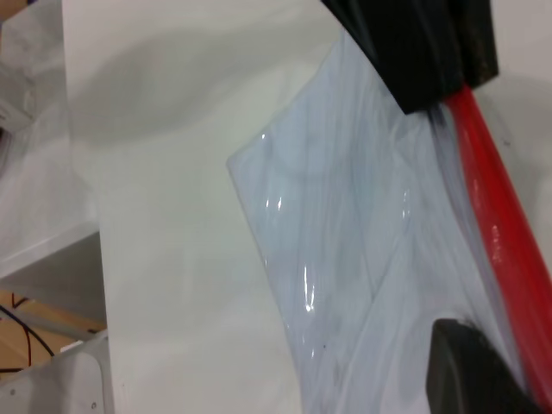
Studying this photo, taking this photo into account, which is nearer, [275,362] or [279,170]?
[275,362]

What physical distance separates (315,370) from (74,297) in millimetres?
987

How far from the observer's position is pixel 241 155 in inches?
16.38

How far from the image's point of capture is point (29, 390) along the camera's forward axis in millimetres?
787

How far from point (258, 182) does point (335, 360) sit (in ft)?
0.473

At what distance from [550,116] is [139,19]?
0.405m

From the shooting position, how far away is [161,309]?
393mm

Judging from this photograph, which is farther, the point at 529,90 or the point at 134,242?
the point at 134,242

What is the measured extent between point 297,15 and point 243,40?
5.3 centimetres

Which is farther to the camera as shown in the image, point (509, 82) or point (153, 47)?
point (153, 47)

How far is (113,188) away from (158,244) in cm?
8.3

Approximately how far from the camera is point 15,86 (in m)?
1.214

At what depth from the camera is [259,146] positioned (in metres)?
0.410

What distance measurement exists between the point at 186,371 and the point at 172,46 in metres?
0.308

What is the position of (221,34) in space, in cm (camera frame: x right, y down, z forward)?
(-4.6, -16.2, 48.3)

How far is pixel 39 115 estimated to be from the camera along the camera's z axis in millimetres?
1187

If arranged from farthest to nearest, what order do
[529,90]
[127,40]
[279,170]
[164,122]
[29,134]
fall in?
[29,134], [127,40], [164,122], [279,170], [529,90]

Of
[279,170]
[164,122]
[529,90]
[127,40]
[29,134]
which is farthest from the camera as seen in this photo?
[29,134]

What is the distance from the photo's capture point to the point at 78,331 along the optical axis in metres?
1.359

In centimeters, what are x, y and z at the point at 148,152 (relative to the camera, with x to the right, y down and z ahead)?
(-10.8, -5.2, 46.5)

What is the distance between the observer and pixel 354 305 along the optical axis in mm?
319

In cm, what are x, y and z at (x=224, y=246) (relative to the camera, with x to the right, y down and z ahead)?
(-3.5, 2.6, 39.0)

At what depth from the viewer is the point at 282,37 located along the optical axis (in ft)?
1.467
